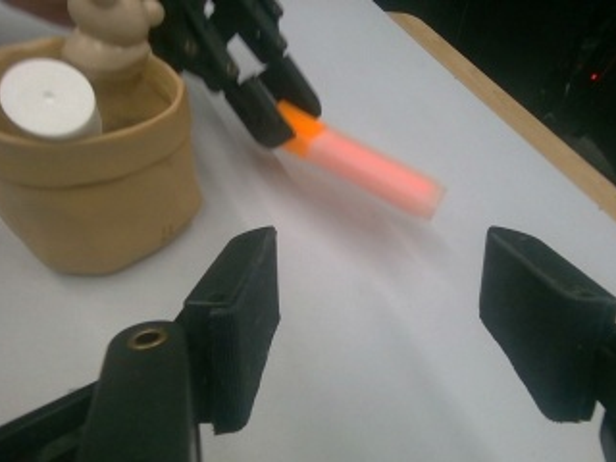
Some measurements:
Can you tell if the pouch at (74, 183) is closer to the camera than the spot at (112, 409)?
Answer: No.
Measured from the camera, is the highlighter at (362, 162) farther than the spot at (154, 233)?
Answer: Yes.
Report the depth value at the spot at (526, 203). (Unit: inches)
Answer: 12.4in.
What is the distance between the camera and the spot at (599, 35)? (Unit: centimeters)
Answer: 159.1cm.
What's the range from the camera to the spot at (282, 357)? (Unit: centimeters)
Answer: 19.0cm.
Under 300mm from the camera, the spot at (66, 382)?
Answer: Yes.
